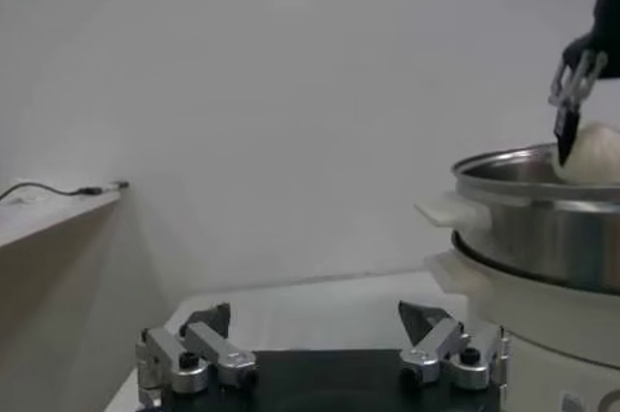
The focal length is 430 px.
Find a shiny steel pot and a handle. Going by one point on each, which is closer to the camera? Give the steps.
Shiny steel pot: pixel (603, 238), depth ≈ 26.7 cm
Handle: pixel (451, 211), depth ≈ 35.2 cm
Compare the depths: 26.7 < 35.2
Answer: shiny steel pot
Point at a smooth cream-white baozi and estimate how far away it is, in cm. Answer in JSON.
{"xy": [603, 161], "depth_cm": 41.6}
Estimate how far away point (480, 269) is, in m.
0.350
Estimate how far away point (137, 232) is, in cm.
76.5
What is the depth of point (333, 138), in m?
0.716
